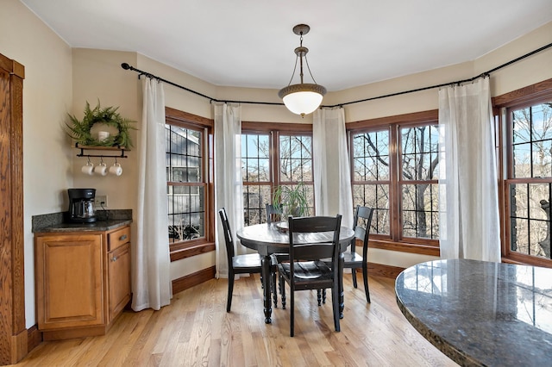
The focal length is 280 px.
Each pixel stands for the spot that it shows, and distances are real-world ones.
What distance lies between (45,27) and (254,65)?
1.98 meters

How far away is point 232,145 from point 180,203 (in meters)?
1.02

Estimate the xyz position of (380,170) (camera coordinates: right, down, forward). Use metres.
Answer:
(1.48, -0.19, 3.97)

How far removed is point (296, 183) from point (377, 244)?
1.43 m

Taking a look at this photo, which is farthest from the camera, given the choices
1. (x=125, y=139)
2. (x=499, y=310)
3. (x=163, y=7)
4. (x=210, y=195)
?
(x=210, y=195)

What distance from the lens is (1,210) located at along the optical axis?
2027mm

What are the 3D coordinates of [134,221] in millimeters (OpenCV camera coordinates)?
(-1470, 400, 2930)

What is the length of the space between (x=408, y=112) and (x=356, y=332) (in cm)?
274

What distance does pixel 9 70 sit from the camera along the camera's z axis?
2047 millimetres

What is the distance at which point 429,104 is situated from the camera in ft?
11.5

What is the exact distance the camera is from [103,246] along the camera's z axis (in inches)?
93.8

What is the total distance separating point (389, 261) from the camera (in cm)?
380

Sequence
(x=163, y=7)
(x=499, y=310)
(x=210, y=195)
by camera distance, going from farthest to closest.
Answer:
1. (x=210, y=195)
2. (x=163, y=7)
3. (x=499, y=310)

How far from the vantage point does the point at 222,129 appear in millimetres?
3809

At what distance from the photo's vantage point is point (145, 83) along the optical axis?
2.94 meters

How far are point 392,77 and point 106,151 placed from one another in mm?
3566

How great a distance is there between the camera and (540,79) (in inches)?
103

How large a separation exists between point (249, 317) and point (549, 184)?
3.11m

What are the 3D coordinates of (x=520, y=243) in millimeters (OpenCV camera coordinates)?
(2540, 623, 2920)

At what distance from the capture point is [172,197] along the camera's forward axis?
3.50 m

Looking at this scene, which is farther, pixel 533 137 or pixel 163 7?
pixel 533 137

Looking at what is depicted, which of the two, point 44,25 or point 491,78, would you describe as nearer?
point 44,25

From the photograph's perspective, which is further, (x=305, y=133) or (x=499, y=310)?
(x=305, y=133)
